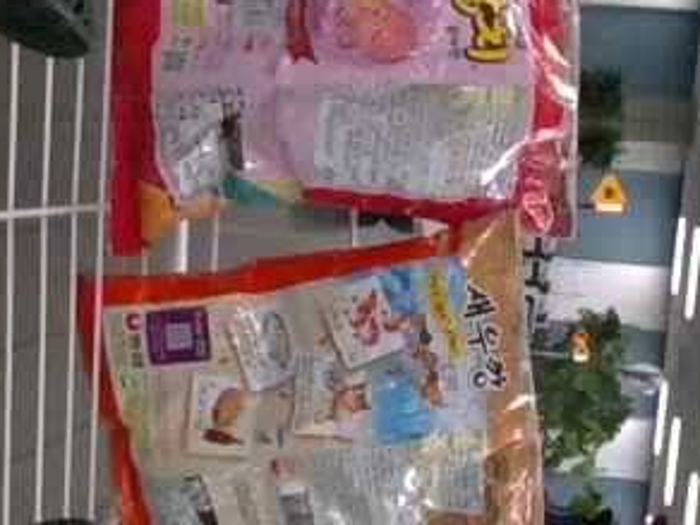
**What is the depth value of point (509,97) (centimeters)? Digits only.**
43.4

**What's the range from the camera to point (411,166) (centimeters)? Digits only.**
44.1

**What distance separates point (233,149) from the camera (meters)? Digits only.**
0.443

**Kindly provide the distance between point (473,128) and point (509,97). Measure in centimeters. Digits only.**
2.2

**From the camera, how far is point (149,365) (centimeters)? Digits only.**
45.7

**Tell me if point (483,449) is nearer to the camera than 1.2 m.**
Yes.

